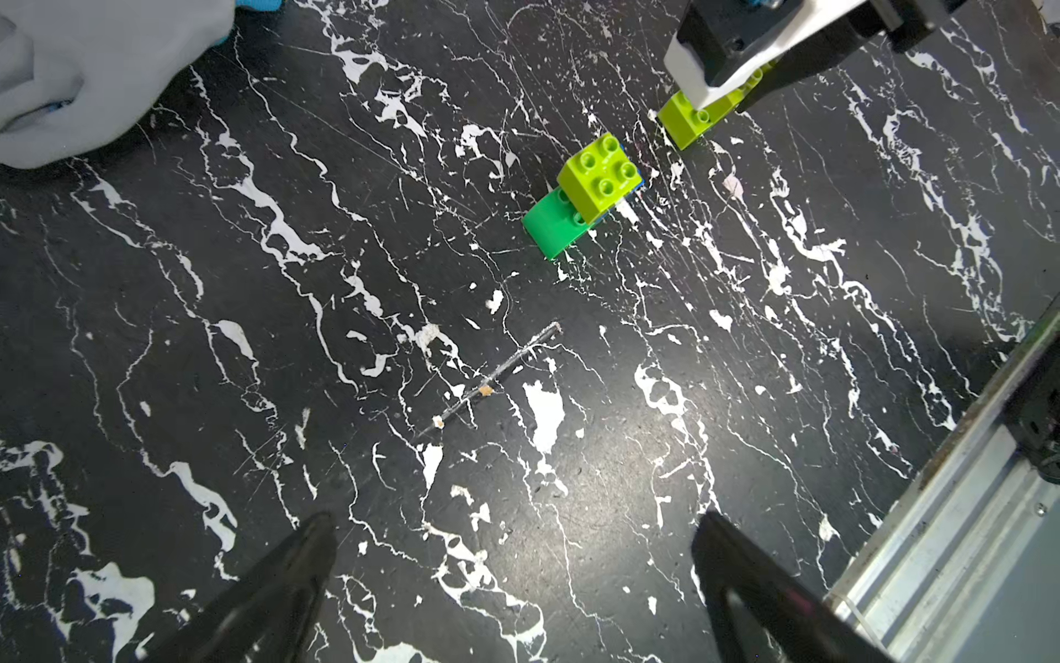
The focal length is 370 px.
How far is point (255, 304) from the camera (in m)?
0.212
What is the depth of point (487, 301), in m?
0.237
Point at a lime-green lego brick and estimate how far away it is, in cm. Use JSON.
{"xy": [598, 178], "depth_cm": 19.6}
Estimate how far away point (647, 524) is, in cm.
24.0
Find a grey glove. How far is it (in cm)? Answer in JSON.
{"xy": [94, 53], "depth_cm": 18.6}
